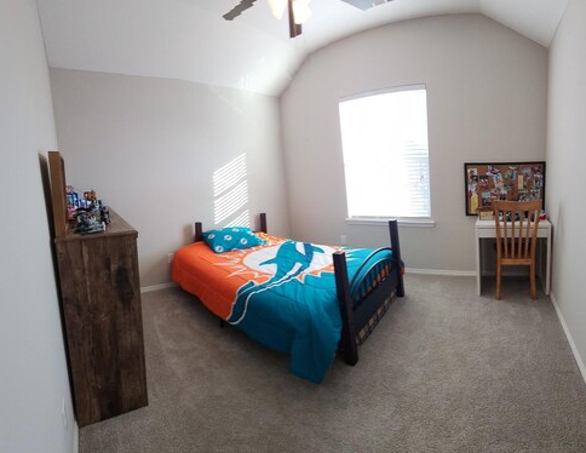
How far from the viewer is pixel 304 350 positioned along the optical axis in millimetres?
2229

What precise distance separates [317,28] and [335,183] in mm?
1825

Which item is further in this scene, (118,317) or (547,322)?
(547,322)

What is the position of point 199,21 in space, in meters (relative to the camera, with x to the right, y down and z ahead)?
(-0.87, -1.94, 3.36)

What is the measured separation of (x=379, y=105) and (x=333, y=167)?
37.9 inches

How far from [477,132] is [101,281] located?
359cm

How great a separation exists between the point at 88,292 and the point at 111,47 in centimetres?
250

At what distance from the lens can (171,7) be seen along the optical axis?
3124 mm

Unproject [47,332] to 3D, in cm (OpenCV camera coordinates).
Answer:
(-88, 38, 139)

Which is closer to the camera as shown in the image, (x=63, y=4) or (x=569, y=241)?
(x=569, y=241)

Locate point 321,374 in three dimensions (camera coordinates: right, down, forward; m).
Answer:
(0.18, 0.88, 2.14)

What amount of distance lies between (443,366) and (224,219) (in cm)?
311

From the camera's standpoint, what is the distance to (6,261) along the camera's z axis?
0.87 meters

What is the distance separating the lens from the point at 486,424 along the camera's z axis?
1.77 m

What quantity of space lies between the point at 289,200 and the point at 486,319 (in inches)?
124

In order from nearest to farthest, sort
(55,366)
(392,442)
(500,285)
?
1. (55,366)
2. (392,442)
3. (500,285)

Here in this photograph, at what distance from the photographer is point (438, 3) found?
327 centimetres

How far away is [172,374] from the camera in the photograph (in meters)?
2.52

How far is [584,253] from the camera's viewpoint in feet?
6.68

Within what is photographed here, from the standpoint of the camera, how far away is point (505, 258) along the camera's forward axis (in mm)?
3119

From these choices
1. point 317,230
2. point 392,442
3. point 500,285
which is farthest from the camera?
point 317,230

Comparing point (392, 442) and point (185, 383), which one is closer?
point (392, 442)

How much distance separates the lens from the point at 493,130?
3470 millimetres
